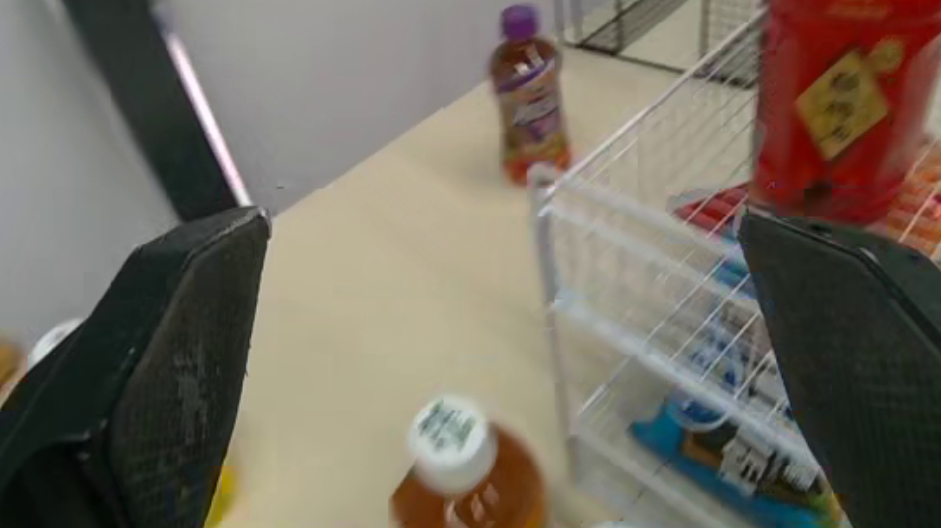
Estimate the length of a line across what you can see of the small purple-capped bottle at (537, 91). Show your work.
Real span ≈ 5.1 cm
Endpoints: (497, 97), (560, 89)
Apparent span = sqrt((560 - 497)^2 + (97 - 89)^2) = 64 px
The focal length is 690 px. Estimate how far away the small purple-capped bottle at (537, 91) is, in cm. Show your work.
Depth = focal length * real span / apparent span = 690 * 5.1 / 64 = 55.0 cm
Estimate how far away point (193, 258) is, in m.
0.07
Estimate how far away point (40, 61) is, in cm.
61.8
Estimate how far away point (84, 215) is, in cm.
69.9
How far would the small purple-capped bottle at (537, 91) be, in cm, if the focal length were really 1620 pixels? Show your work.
Depth = focal length * real span / apparent span = 1620 * 5.1 / 64 = 129.1 cm
